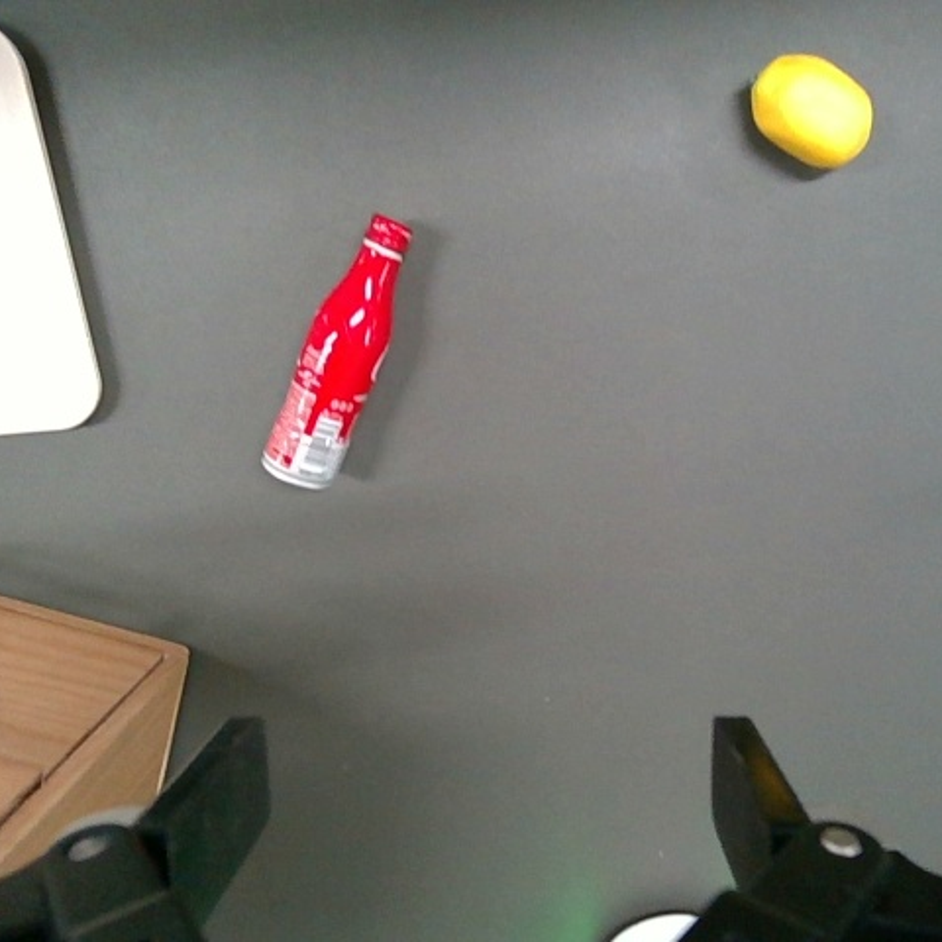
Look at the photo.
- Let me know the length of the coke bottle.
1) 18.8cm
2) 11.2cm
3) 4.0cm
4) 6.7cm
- 1
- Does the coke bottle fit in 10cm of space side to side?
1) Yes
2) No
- 1
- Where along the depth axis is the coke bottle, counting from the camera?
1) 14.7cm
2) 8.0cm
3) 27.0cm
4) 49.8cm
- 4
